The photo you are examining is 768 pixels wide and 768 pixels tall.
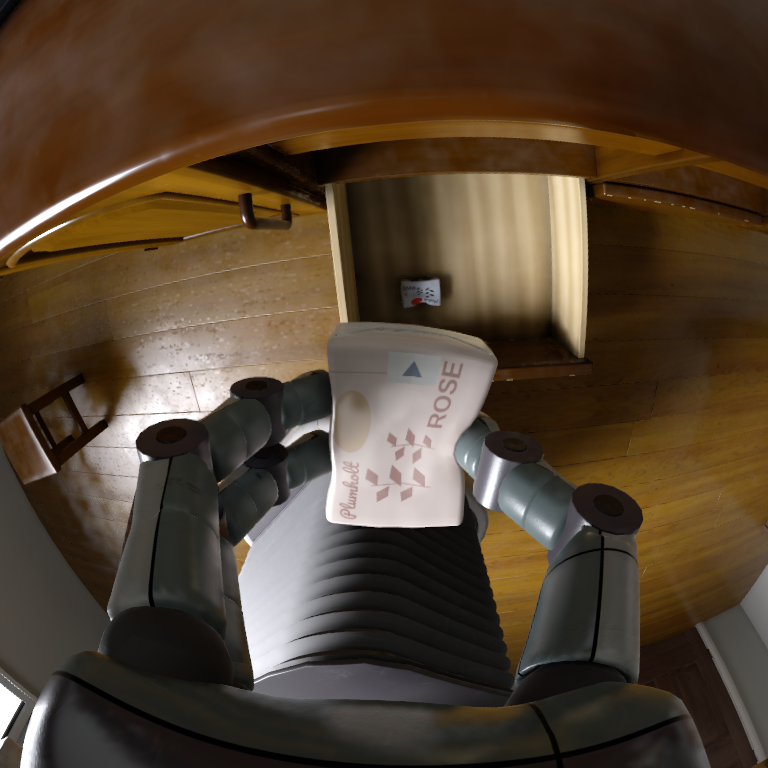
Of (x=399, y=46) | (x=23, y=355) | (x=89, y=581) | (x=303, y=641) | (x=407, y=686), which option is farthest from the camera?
(x=89, y=581)

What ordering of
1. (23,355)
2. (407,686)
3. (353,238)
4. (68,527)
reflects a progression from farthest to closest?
1. (68,527)
2. (23,355)
3. (353,238)
4. (407,686)

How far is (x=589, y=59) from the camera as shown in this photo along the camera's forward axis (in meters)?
0.09

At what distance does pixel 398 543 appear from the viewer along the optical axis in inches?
17.08

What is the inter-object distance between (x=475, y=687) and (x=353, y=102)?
45.5cm

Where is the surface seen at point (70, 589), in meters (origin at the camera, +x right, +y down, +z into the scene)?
(-1.811, 1.187, 1.362)

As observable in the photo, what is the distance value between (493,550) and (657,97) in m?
1.22

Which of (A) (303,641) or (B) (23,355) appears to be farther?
(B) (23,355)

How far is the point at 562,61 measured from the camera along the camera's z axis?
0.10 meters

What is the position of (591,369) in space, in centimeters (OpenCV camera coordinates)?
(35.3, -2.5, 56.5)

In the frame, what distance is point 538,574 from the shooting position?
113.6cm

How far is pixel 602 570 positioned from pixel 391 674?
306mm

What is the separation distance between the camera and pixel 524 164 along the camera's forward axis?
0.44m

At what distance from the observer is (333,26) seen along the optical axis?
9.7 centimetres

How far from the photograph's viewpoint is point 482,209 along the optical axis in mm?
622

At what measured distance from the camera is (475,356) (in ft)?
0.35

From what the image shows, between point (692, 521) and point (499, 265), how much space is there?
4.343 feet

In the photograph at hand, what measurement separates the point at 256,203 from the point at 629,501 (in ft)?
1.58

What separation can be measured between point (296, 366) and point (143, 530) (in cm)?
85.4

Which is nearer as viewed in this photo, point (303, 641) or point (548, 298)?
point (303, 641)

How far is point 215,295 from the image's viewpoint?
82.4 centimetres

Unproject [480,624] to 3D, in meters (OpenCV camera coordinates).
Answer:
(0.122, 0.304, 0.390)

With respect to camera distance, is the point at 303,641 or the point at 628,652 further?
the point at 303,641
